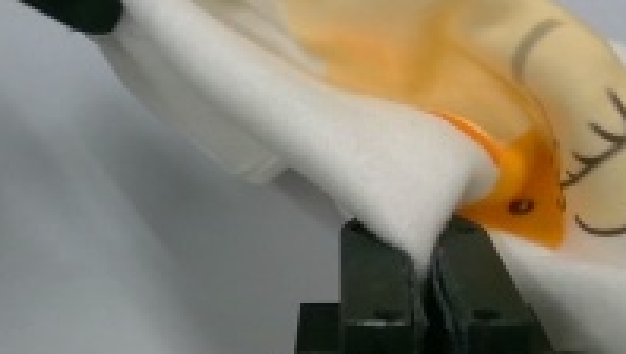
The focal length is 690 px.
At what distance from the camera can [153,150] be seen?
11.63 inches

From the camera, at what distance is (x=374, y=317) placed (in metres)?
0.077

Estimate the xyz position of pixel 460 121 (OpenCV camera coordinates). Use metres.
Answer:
(0.026, -0.010, 0.120)

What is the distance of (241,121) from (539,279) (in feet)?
0.189

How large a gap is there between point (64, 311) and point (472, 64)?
0.178 metres

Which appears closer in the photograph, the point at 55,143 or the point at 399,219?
the point at 399,219

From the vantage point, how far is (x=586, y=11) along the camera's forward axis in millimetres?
333

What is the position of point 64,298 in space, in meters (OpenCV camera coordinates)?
(-0.087, 0.043, 0.244)

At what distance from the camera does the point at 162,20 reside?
14.1 cm

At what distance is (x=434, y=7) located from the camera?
0.393 feet

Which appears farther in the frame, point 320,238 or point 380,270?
point 320,238

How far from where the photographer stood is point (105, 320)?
9.26 inches

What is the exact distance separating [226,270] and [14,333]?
0.244 feet

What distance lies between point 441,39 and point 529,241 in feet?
0.127

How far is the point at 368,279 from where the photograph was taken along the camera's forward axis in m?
0.086

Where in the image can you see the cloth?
(377, 115)

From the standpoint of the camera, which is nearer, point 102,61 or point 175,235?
point 175,235

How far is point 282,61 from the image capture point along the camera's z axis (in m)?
0.131
